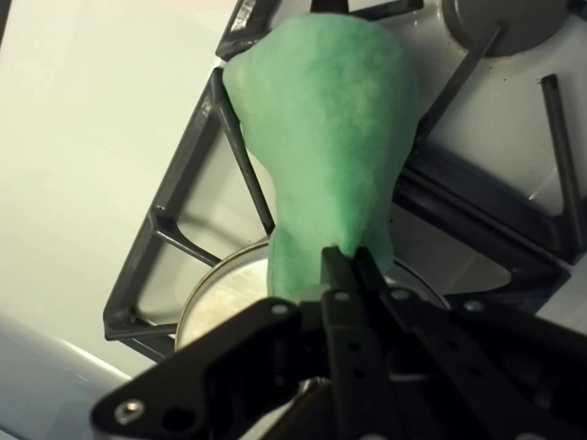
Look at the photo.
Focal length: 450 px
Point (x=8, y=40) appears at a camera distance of 30 cm.
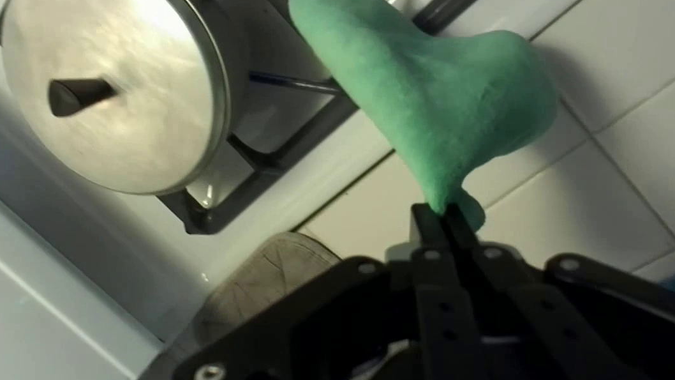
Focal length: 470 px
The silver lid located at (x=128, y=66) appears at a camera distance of 29 cm.
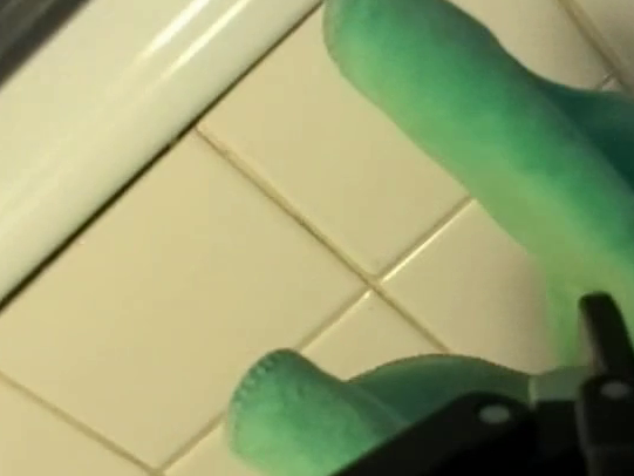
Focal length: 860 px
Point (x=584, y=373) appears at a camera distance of 14 cm.
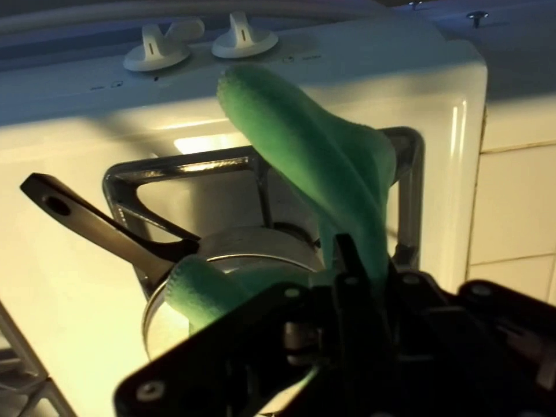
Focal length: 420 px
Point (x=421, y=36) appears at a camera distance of 34 cm.
